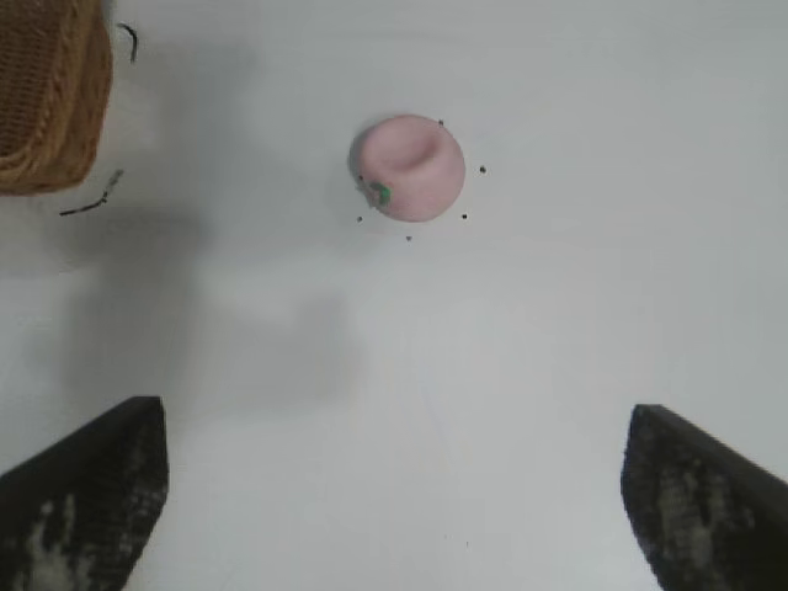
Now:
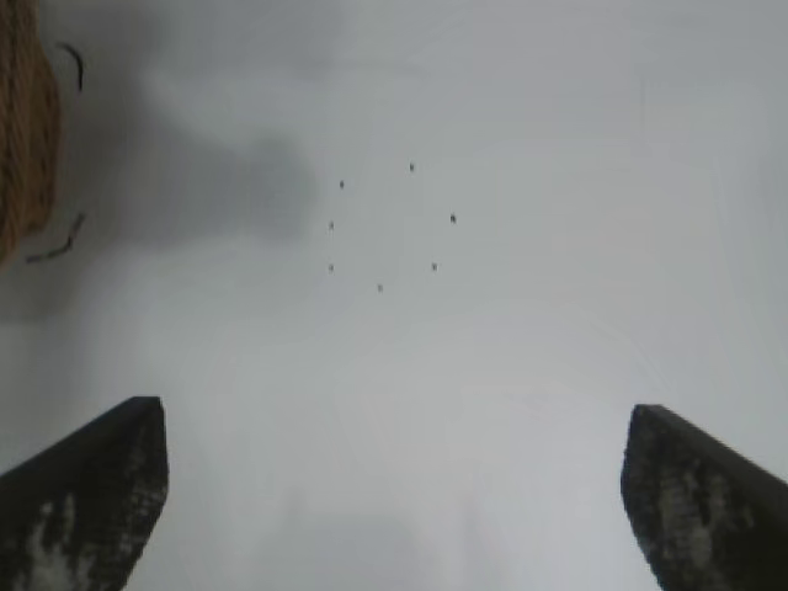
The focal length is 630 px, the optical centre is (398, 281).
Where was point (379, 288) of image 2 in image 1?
[407, 239]
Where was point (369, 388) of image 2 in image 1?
[396, 338]
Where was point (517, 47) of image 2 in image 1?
[542, 21]
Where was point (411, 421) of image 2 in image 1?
[440, 373]
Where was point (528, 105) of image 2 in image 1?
[555, 70]
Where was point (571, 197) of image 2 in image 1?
[602, 151]
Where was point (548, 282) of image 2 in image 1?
[582, 232]
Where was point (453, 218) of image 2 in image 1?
[483, 169]
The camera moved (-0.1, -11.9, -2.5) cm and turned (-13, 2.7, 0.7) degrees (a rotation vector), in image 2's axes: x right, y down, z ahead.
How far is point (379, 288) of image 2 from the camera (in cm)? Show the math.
Match in image 1: (407, 239)
Lens distortion: small
With the camera's turn undone = (407, 239) rotated by (13, -2.7, -0.7) degrees = (375, 91)
Parallax in y = 91 - 288 = -197 px
Pixels from centre = 91 - 281 = -190 px
Depth = (focal length * move down - pixels from centre * move ahead) / parallax = (630 * (-11.9) - (-190) * (-2.5)) / (-197) = (-7497 - 475) / (-197) = -7972 / (-197) = 40.5 cm
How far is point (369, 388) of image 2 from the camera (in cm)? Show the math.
Match in image 1: (396, 338)
Lens distortion: small
With the camera's turn undone = (396, 338) rotated by (13, -2.7, -0.7) degrees = (366, 195)
Parallax in y = 195 - 388 = -193 px
Pixels from centre = 195 - 281 = -86 px
Depth = (focal length * move down - pixels from centre * move ahead) / parallax = (630 * (-11.9) - (-86) * (-2.5)) / (-193) = (-7497 - 215) / (-193) = -7712 / (-193) = 40.0 cm
